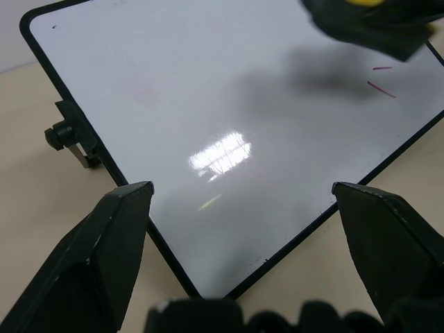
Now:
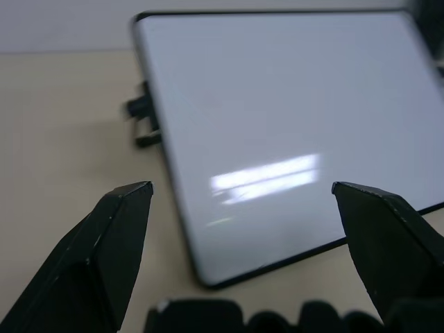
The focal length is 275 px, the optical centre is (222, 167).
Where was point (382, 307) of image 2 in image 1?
on the gripper
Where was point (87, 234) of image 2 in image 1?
on the gripper
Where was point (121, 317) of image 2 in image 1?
on the gripper
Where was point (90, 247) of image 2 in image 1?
on the gripper
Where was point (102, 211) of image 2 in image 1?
on the gripper
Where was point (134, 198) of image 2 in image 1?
on the gripper
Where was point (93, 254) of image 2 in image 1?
on the gripper
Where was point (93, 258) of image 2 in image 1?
on the gripper
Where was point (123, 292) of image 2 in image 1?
on the gripper
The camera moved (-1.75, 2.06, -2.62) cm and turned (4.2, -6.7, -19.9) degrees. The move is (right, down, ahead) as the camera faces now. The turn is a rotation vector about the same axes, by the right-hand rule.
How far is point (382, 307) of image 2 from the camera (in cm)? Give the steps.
Match in image 1: it moves with the camera, so can't triangulate
Estimated depth ~ 7.5 cm
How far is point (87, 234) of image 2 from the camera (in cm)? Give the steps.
Match in image 1: it moves with the camera, so can't triangulate
Estimated depth ~ 6.4 cm
